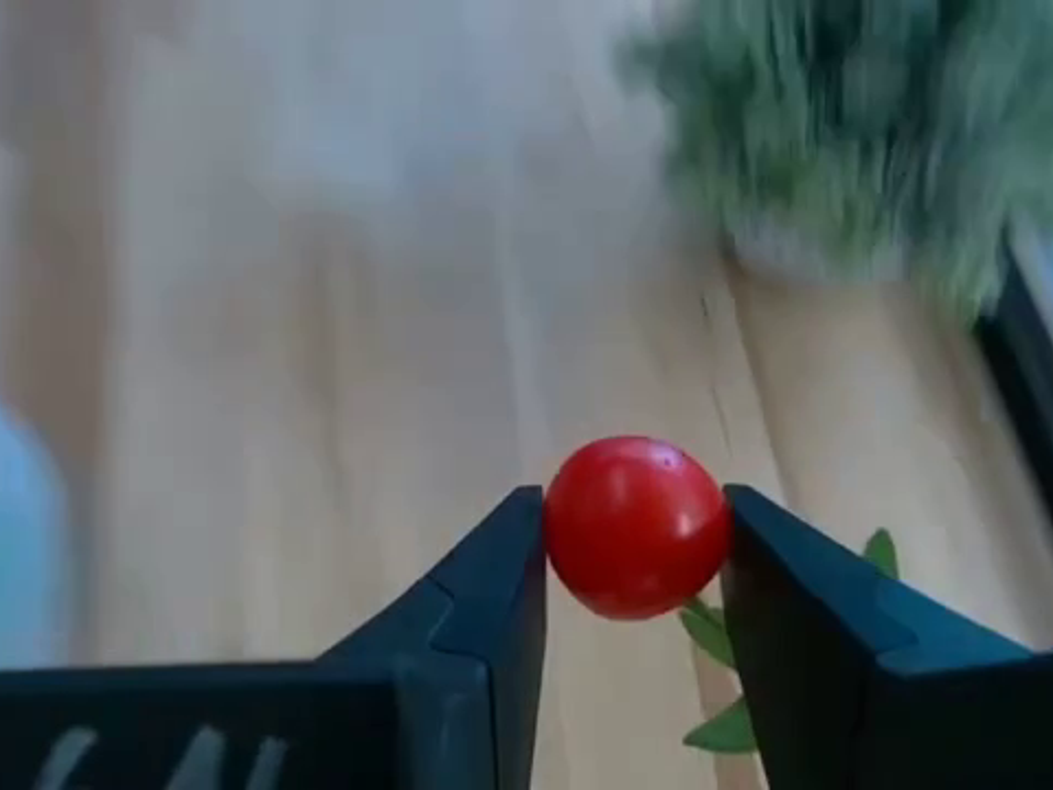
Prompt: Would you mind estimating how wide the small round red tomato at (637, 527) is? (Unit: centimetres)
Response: Roughly 2.5 centimetres.

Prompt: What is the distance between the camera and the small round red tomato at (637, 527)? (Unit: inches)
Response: Roughly 3.6 inches.

